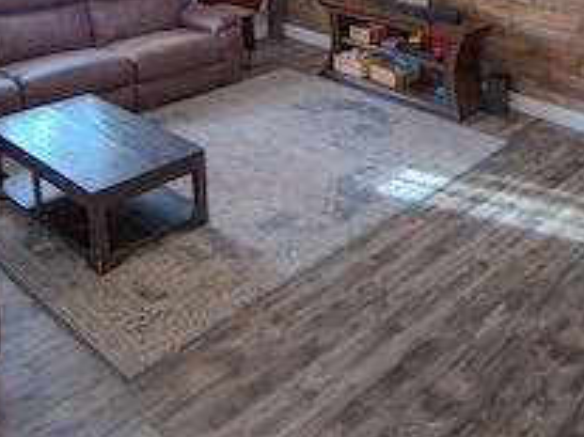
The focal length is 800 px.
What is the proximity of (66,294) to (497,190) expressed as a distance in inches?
95.1

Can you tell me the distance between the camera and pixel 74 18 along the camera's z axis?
6019 millimetres

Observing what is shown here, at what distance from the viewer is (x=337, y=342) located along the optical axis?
3479 mm

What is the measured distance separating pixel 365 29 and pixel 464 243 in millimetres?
2581

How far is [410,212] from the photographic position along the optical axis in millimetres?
4416

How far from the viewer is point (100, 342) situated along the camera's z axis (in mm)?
3555

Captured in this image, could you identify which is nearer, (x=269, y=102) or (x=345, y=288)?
(x=345, y=288)

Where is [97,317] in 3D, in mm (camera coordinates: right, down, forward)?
(-824, 410, 3713)

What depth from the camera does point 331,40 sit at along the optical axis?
6387 mm

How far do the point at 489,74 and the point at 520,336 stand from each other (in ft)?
8.75

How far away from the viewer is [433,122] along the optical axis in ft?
18.0

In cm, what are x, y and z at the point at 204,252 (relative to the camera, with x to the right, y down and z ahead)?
(-41, 15, 414)

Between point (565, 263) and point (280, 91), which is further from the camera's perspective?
point (280, 91)

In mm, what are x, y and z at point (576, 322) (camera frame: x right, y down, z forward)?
(1280, 458, 3500)

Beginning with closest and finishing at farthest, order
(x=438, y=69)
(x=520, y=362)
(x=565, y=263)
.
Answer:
(x=520, y=362)
(x=565, y=263)
(x=438, y=69)

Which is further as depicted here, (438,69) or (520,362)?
(438,69)

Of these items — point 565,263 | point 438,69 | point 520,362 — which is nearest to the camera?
point 520,362

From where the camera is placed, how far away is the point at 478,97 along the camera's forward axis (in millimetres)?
5632

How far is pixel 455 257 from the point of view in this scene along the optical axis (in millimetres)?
4001

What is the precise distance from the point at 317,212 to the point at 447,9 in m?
2.12

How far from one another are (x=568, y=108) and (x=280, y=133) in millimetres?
2011

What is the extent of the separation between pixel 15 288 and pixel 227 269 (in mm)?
964

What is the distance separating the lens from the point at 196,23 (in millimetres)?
6231
